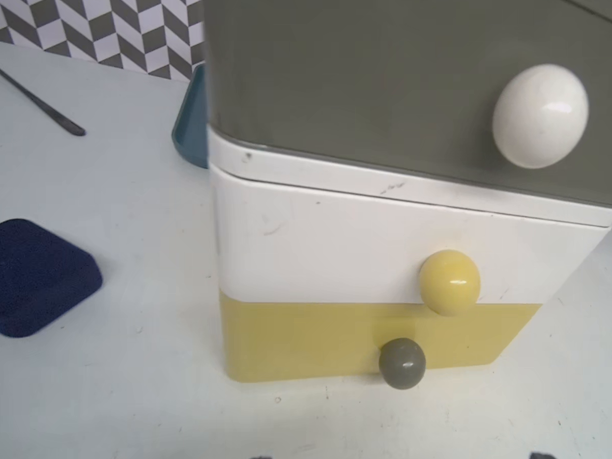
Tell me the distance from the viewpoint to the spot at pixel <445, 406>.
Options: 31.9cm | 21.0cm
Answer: 21.0cm
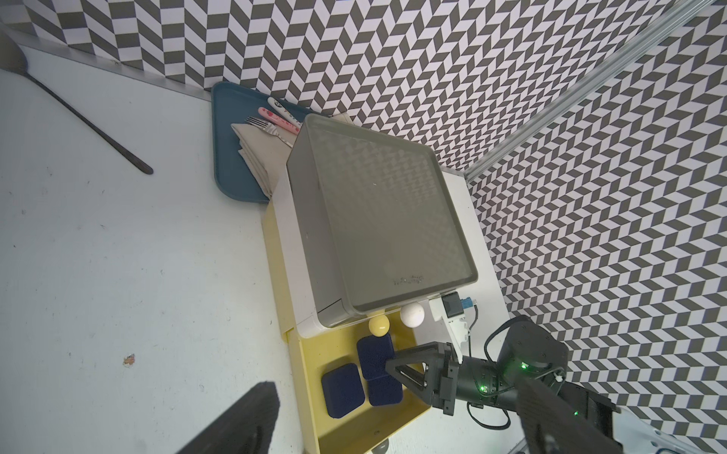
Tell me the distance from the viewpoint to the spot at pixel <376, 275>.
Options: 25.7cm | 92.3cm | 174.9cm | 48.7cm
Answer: 25.7cm
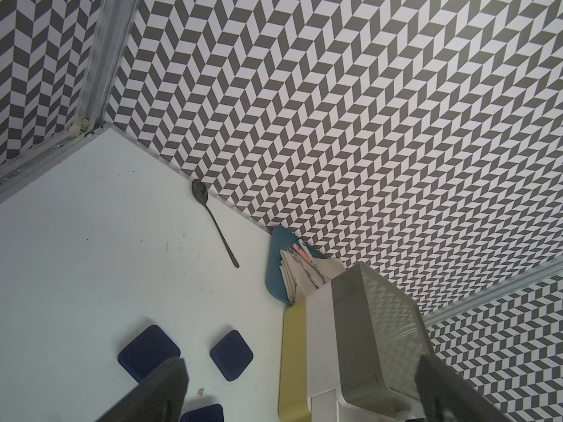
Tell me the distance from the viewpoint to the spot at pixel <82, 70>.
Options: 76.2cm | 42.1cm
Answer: 42.1cm
